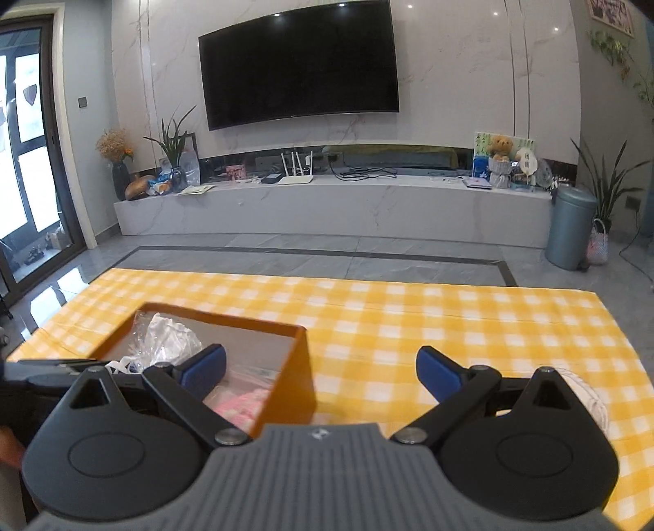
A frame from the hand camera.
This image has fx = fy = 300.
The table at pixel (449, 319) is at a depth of 0.41m.
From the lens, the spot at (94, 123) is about 1.74m away.
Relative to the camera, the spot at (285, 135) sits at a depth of 1.70m.
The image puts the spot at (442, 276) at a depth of 1.25m.
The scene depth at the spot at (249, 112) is 1.57m.
